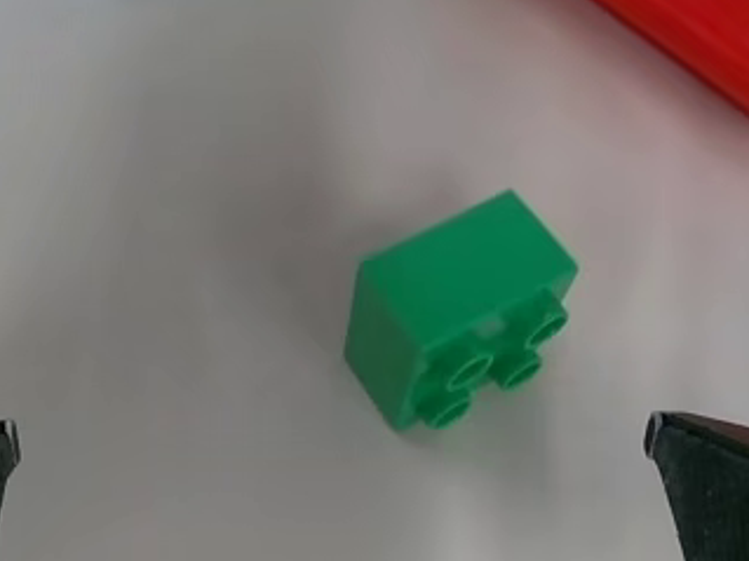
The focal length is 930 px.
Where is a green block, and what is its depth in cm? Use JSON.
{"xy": [456, 313], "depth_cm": 14.3}
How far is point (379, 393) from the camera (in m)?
0.166
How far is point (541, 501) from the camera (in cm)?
16.3
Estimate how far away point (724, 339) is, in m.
0.180
